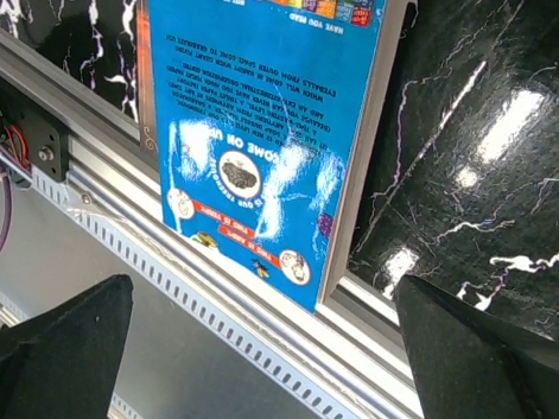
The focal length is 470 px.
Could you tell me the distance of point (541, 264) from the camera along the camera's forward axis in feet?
0.795

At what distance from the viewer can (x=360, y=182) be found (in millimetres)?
245

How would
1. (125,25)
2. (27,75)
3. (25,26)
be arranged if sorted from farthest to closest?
(27,75)
(25,26)
(125,25)

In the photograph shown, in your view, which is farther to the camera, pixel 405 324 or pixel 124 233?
pixel 124 233

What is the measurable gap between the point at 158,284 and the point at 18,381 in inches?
15.18

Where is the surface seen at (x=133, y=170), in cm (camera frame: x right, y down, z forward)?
(-12.4, -3.3, 39.1)

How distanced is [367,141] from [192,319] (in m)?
0.301

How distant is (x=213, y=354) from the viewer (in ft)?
1.541

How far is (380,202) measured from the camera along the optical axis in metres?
0.277

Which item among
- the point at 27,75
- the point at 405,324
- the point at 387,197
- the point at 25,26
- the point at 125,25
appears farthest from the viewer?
the point at 27,75

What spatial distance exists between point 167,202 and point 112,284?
18.9 cm

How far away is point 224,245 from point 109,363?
181 millimetres

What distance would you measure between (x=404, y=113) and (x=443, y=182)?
0.139 ft

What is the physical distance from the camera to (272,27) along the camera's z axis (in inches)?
8.20

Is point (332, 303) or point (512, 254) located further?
point (332, 303)

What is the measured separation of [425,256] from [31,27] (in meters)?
0.349

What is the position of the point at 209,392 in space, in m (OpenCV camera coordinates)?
(-0.079, 0.207, 0.517)

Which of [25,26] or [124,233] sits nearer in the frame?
[25,26]

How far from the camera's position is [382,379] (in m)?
0.353

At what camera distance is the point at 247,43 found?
22.0cm

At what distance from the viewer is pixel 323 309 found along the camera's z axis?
1.147 ft

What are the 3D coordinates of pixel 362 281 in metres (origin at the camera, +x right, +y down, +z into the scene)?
(0.056, 0.049, 0.317)

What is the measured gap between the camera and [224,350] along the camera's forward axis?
45.3cm
